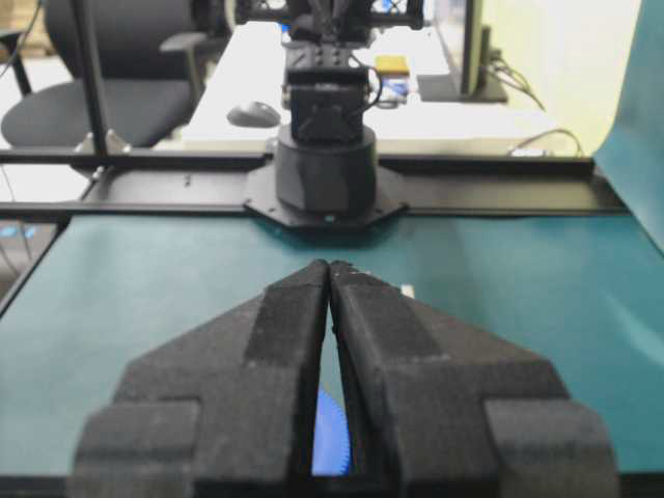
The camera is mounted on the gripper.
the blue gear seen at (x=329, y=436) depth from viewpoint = 48.0 centimetres
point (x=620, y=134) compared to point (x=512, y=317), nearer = Point (x=512, y=317)
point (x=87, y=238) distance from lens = 74.5 centimetres
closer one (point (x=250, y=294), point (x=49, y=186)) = Point (x=250, y=294)
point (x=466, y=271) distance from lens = 70.6 centimetres
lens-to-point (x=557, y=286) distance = 68.5 centimetres
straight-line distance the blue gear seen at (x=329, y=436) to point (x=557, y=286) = 32.5 centimetres
